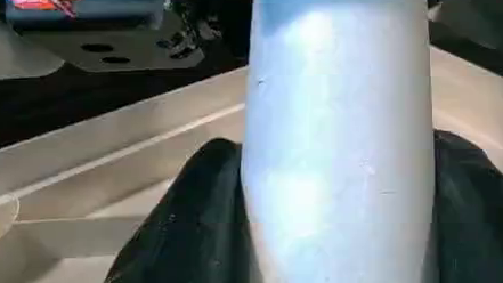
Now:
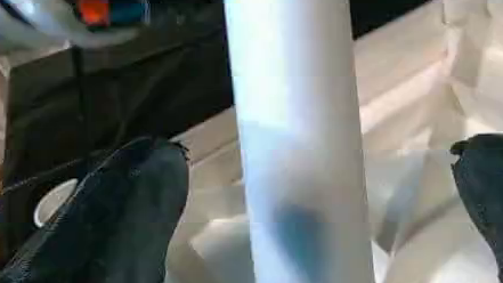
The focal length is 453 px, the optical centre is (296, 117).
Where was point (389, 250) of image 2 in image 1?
out of view
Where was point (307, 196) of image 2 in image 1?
out of view
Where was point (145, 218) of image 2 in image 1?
on the gripper
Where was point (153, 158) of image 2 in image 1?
on the gripper
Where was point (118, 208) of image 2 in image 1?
on the gripper
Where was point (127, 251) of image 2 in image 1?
on the gripper
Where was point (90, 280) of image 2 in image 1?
on the gripper
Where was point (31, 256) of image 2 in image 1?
on the gripper
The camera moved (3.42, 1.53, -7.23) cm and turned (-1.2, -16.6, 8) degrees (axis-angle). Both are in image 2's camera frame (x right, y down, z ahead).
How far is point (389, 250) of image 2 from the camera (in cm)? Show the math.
In image 1: out of view, so can't triangulate
Depth: about 27.6 cm
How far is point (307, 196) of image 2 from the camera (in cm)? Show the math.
In image 1: out of view, so can't triangulate
Depth: about 11.6 cm
